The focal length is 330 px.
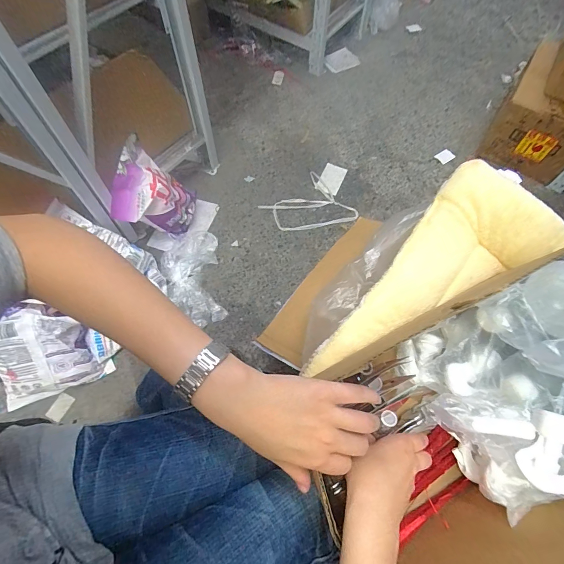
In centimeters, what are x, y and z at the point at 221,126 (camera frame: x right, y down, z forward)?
(-22.1, -57.5, 125.8)

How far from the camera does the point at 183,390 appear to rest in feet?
0.821

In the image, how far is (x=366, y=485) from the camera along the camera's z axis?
266 millimetres

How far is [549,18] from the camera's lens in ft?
5.685

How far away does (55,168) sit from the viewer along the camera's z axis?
0.722 meters

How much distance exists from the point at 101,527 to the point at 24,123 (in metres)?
0.693

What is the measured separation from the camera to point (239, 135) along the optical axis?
1.214 metres

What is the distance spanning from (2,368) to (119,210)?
1.402 ft

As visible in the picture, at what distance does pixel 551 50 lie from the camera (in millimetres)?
1106

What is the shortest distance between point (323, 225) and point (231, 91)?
717 millimetres

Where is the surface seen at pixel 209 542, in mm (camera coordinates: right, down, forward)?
(-79, 285, 353)

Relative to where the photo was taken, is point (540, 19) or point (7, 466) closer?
point (7, 466)

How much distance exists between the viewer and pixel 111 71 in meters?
0.838

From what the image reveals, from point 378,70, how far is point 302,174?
725 millimetres

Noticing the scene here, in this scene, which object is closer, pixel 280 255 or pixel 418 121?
pixel 280 255

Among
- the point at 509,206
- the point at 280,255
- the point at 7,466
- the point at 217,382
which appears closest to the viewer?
the point at 217,382

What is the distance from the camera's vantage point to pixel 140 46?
2.982 feet

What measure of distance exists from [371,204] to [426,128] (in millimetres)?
474

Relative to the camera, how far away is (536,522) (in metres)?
0.290

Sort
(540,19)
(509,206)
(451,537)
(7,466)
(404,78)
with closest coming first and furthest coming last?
(451,537)
(7,466)
(509,206)
(404,78)
(540,19)

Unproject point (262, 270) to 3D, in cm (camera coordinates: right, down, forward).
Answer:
(-5.5, -3.2, 97.2)

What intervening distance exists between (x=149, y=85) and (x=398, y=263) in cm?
81.3

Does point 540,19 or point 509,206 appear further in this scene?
point 540,19
